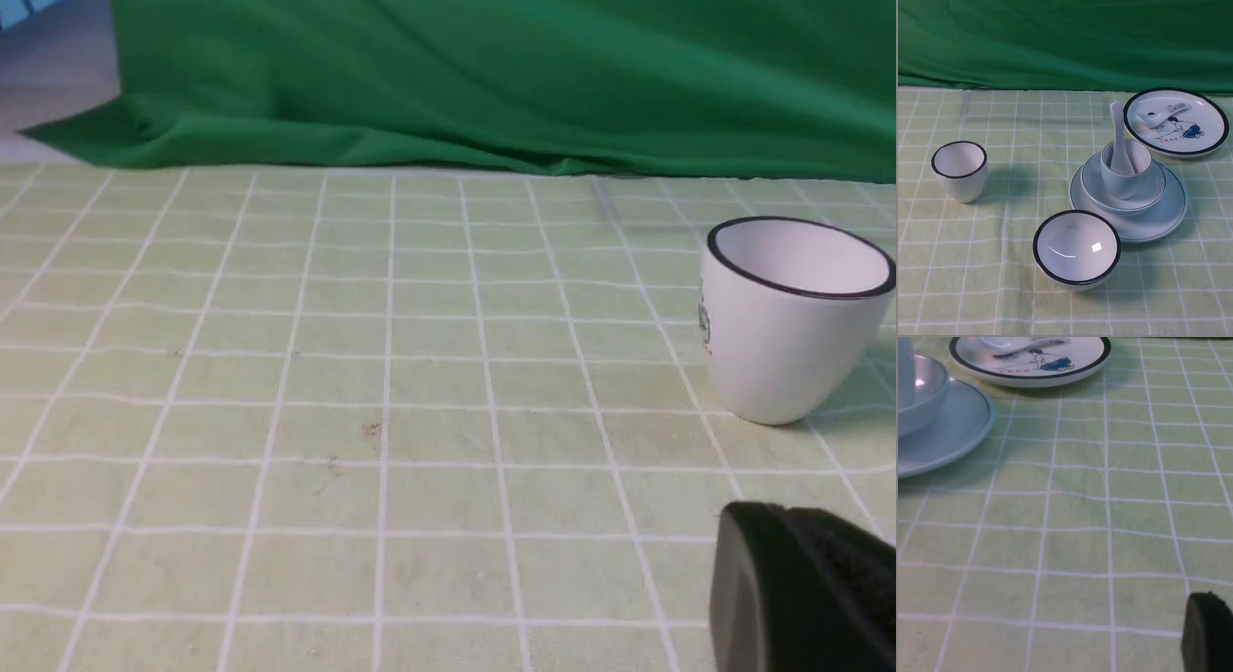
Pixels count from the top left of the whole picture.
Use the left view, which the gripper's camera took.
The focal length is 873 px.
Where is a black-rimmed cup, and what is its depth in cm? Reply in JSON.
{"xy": [787, 333], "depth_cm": 34.9}
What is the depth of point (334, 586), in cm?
30.0
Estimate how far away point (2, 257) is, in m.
0.488
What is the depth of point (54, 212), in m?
0.542
